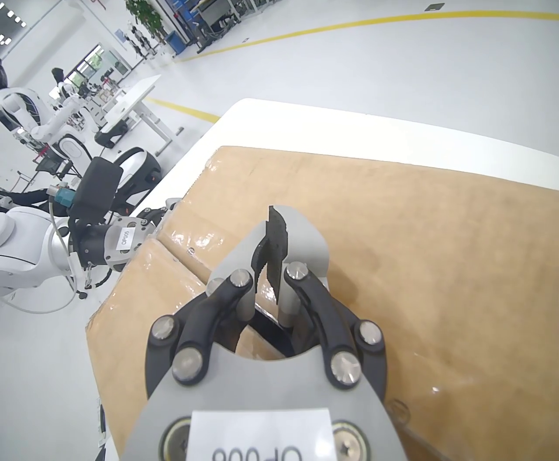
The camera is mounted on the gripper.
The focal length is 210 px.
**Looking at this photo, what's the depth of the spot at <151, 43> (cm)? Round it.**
462 centimetres

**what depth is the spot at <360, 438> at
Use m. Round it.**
0.04 metres

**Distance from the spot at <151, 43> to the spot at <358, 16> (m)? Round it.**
5.13 metres

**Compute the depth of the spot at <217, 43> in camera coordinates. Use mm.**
3691 millimetres

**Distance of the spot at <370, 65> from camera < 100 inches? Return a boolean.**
True

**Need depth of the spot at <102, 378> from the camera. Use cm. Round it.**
15 centimetres

